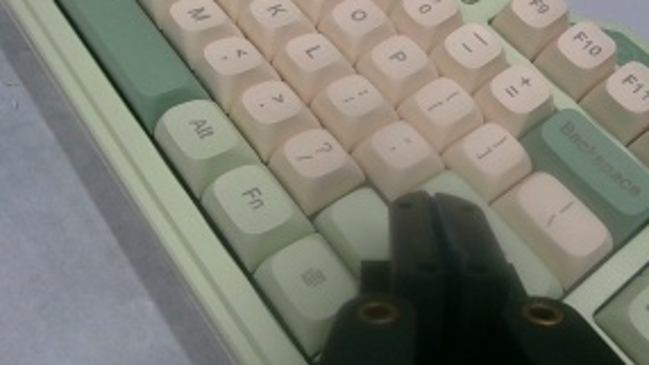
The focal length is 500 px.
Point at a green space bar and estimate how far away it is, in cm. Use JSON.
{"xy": [155, 80], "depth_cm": 12.4}
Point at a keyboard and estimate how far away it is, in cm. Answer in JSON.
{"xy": [298, 85], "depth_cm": 13.2}
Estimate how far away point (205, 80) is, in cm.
13.1
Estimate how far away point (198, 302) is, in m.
0.111
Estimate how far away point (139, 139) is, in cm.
12.3
